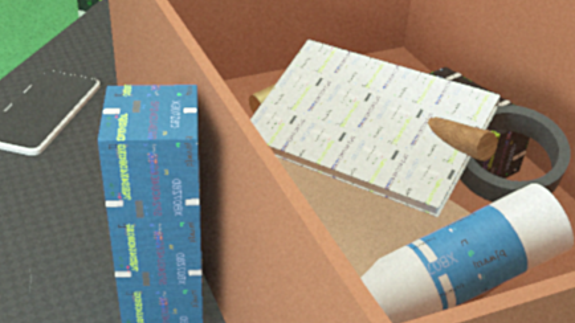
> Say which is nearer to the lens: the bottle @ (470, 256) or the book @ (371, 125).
bottle
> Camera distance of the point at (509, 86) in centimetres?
86.0
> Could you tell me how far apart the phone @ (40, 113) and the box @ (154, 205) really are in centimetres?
38.8
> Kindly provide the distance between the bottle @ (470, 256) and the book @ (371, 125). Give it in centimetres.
15.5
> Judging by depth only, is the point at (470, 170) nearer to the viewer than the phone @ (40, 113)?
Yes
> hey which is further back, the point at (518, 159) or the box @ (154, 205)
point at (518, 159)
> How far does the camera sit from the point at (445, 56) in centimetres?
96.0
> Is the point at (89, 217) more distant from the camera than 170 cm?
No
